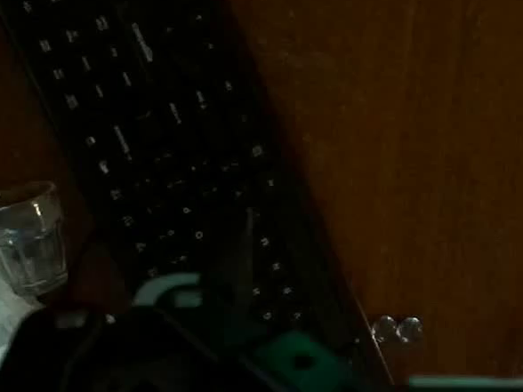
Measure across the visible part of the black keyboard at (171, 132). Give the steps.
Actual size ≈ 13.3 cm
Edges: (75, 175), (262, 93)
Apparent size = √((262 - 75)² + (175 - 93)²) = 204 px
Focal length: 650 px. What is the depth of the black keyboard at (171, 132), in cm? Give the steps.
Depth = focal length × actual size / apparent size = 650 × 13.3 / 204 = 42.4 cm
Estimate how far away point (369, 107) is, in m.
0.468
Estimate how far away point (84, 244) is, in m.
0.440
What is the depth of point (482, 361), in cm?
49.7
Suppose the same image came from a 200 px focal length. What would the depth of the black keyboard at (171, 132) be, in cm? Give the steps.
Depth = focal length × actual size / apparent size = 200 × 13.3 / 204 = 13.0 cm
